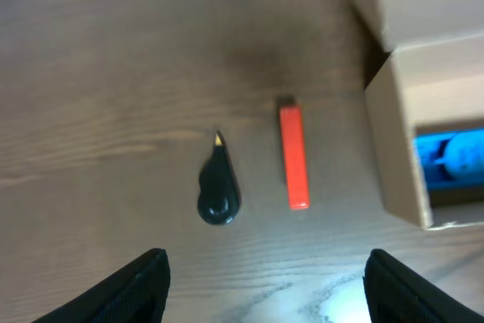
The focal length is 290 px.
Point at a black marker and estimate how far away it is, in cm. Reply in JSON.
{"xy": [220, 201], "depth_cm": 30.9}
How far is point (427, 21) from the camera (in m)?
0.213
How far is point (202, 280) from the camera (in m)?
0.328
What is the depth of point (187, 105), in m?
0.340
